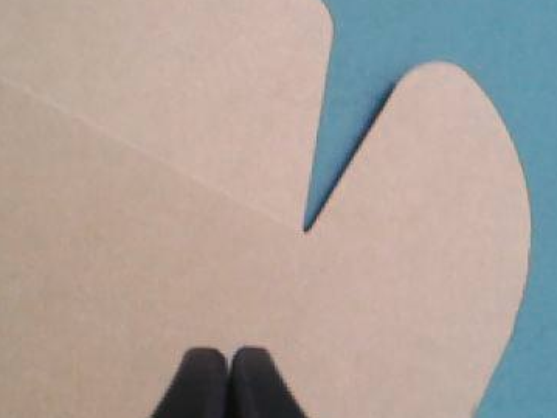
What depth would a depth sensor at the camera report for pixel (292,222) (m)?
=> 0.325
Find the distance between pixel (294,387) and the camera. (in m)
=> 0.318
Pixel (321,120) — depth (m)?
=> 0.333
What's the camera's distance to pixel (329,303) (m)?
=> 0.324
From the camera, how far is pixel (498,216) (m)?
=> 0.341
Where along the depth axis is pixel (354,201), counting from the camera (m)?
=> 0.330
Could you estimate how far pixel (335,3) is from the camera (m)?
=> 0.339
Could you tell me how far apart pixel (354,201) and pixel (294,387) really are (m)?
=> 0.082
